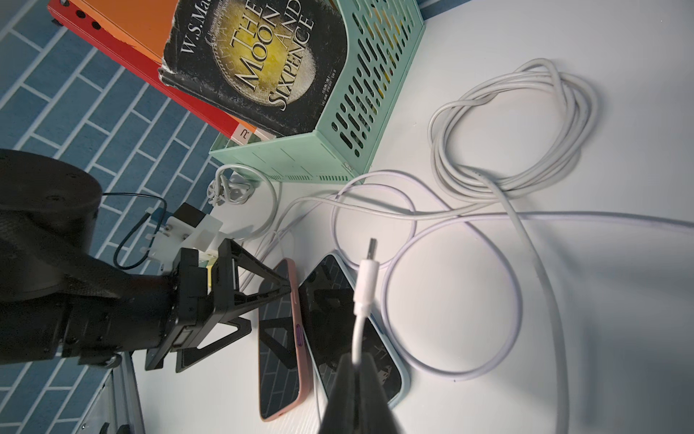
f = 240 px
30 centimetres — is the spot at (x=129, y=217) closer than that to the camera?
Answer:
nope
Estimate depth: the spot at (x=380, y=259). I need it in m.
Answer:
0.245 metres
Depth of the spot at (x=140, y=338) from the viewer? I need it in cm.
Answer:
19.2 centimetres
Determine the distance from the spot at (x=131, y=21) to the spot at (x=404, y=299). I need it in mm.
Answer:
370 millimetres
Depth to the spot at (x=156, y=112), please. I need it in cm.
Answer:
52.5 centimetres
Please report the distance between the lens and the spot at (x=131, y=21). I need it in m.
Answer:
0.245 metres
